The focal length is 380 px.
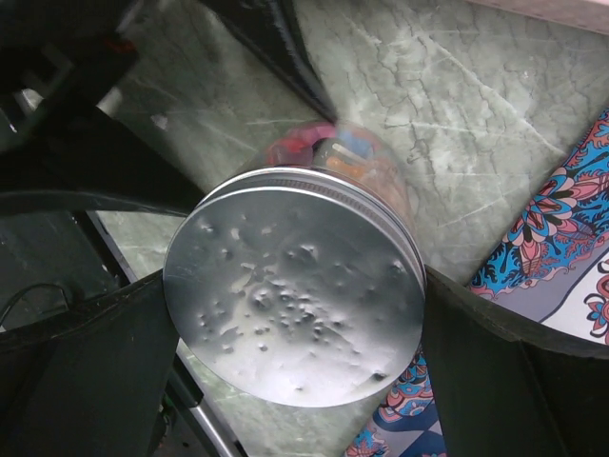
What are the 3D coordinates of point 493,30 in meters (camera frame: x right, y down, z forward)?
(0.078, -0.084, 0.159)

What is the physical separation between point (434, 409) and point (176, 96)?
0.829 feet

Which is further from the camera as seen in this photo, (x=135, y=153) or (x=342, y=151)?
(x=135, y=153)

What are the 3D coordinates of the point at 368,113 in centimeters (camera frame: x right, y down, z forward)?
(2.8, -5.5, 18.3)

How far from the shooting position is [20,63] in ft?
0.433

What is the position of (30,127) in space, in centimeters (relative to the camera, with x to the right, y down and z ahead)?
(-11.6, -4.1, 15.2)

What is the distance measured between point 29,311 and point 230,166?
8.23 inches

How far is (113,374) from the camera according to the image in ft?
0.304

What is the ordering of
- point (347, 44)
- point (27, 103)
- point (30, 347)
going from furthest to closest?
point (27, 103)
point (347, 44)
point (30, 347)

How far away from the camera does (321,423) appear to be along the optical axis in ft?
0.943

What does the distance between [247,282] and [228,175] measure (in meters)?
0.109

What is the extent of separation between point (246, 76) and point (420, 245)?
0.418 feet

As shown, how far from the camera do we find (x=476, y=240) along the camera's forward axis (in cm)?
20.1

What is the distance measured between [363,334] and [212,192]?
6.4 cm

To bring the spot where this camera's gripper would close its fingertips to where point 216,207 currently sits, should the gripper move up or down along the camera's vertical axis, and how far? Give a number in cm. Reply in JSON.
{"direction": "up", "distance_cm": 2.4}

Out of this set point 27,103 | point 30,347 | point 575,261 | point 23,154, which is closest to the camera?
point 30,347

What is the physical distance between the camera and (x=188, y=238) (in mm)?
112

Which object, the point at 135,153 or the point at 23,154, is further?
the point at 135,153

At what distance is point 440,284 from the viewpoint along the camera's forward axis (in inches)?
4.63

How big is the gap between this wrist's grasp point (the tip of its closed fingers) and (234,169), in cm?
8.6

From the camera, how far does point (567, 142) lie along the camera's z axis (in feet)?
0.567

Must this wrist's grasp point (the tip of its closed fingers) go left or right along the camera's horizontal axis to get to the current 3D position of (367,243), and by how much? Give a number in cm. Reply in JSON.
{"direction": "right", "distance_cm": 2.1}

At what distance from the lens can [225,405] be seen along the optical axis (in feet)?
0.978

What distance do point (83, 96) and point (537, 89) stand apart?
0.204m

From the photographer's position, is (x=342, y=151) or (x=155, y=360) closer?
(x=155, y=360)

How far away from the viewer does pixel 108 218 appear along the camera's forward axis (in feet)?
0.781

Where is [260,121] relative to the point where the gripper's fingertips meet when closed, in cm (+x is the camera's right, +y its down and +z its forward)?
(-2.1, -7.3, 4.5)
